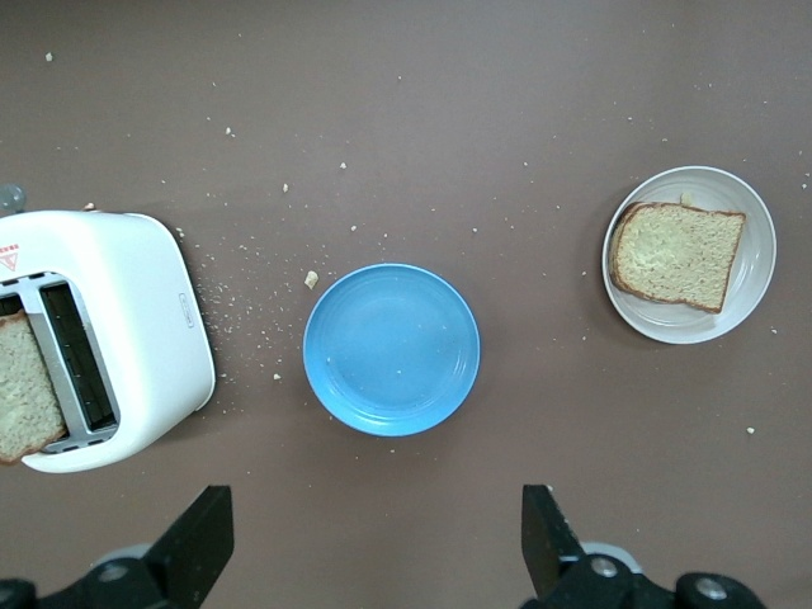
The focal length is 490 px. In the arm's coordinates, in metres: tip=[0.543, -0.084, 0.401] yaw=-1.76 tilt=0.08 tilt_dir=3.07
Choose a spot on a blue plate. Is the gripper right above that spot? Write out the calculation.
Blue plate: pixel (390, 333)
Going straight down, the gripper lands at: (397, 307)
Offset right in the image ≈ -0.010 m
Offset up in the image ≈ -0.029 m
Image right, in the arm's axes = (cos(yaw), sin(yaw)) = (cos(-1.76), sin(-1.76)) = (-0.188, -0.982)
Image up, in the arm's axes = (-sin(yaw), cos(yaw)) = (0.982, -0.188)
Move = offset right × image right + offset up × image up = -0.010 × (-0.188, -0.982) + (-0.029) × (0.982, -0.188) = (-0.027, 0.015) m
Goal = tip + move = (0.543, -0.084) + (-0.027, 0.015) = (0.516, -0.069) m
Length of the move = √((-0.027)² + 0.015²) = 0.031 m
Lined up (within 0.02 m)? 0.031 ≥ 0.02, so no
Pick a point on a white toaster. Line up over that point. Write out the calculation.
White toaster: pixel (99, 282)
Going straight down, the gripper lands at: (397, 307)
Offset right in the image ≈ -0.241 m
Offset up in the image ≈ 0.051 m
Image right, in the arm's axes = (cos(yaw), sin(yaw)) = (cos(-1.76), sin(-1.76)) = (-0.188, -0.982)
Image up, in the arm's axes = (-sin(yaw), cos(yaw)) = (0.982, -0.188)
Move = offset right × image right + offset up × image up = -0.241 × (-0.188, -0.982) + 0.051 × (0.982, -0.188) = (0.095, 0.227) m
Goal = tip + move = (0.543, -0.084) + (0.095, 0.227) = (0.638, 0.143) m
Length of the move = √(0.095² + 0.227²) = 0.246 m
Lined up before the move (within 0.02 m)? 0.246 ≥ 0.02, so no
